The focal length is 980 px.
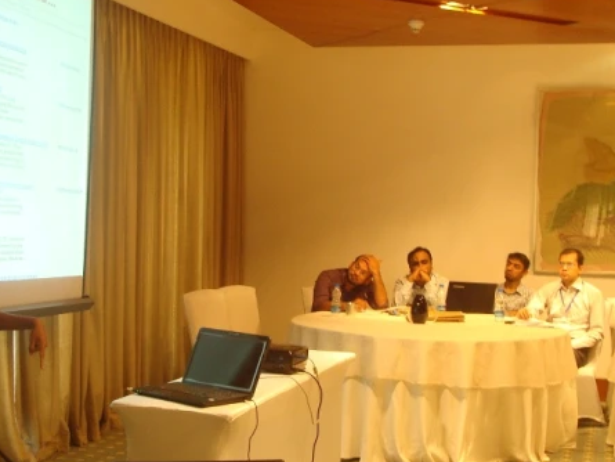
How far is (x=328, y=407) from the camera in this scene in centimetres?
456

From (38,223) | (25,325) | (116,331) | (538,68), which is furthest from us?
(538,68)

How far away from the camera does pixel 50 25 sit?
225 inches

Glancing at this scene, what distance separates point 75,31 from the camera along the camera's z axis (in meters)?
5.99

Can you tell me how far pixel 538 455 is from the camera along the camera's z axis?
5928 millimetres

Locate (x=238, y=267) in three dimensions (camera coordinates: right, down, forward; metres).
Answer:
(-0.65, 0.34, 9.24)

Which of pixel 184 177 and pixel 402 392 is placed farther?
pixel 184 177

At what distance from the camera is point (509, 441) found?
5874mm

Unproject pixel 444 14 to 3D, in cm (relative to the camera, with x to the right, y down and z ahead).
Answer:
(99, -156, 709)

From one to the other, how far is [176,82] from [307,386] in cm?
425

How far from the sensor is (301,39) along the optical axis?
8.12 metres

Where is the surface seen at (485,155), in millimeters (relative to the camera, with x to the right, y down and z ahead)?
(1572, -665, 8694)

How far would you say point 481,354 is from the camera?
5617 mm

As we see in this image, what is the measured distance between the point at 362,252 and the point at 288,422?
5103mm

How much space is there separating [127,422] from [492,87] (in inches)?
235

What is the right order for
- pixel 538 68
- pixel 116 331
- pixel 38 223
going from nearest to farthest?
pixel 38 223, pixel 116 331, pixel 538 68

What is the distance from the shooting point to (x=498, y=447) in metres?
5.89

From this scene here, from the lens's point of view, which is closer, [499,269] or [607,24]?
[607,24]

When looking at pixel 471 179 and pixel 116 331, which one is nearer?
pixel 116 331

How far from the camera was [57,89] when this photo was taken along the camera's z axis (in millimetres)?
5788

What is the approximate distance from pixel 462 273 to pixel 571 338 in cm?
215

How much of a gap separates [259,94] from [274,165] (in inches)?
27.3

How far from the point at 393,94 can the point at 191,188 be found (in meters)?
2.09
